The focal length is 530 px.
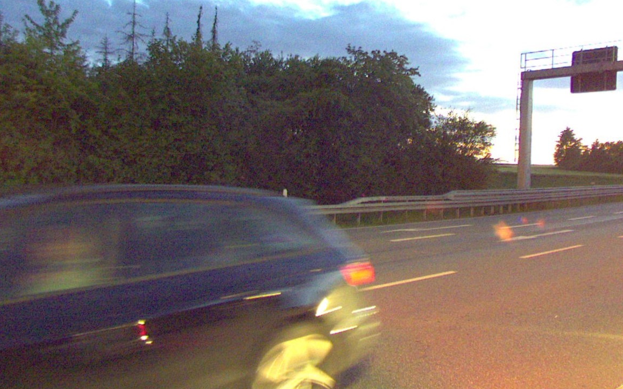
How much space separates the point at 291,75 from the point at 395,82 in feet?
16.1

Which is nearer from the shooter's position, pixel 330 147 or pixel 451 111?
pixel 330 147

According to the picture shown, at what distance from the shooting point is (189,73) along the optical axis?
1829cm

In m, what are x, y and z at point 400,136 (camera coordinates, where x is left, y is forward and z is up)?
(-4.52, 27.49, 2.85)

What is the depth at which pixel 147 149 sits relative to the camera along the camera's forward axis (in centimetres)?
1848

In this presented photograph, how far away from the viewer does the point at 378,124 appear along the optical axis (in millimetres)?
25578

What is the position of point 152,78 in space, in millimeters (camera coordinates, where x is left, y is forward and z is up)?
(5390, 17751, 3794)

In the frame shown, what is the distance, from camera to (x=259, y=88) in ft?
81.9

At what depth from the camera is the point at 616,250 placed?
11520 millimetres

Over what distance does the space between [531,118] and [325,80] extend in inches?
559

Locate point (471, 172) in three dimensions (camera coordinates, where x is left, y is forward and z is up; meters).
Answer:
(-9.40, 32.14, 1.28)

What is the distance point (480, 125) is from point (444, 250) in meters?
22.1

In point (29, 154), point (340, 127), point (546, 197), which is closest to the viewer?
point (29, 154)

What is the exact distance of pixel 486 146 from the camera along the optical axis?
32.7 metres

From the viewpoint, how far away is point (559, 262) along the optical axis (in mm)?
9932

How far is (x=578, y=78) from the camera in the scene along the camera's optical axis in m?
30.2

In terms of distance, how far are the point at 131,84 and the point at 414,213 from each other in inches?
547

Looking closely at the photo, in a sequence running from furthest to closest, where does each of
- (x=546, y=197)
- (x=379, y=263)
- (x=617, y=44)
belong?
(x=546, y=197) → (x=617, y=44) → (x=379, y=263)

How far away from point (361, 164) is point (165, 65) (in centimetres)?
1045

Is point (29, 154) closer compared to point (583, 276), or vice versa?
point (583, 276)

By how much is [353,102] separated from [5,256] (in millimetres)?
21921

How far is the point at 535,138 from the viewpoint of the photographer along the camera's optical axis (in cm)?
3171

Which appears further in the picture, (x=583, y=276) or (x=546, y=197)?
(x=546, y=197)
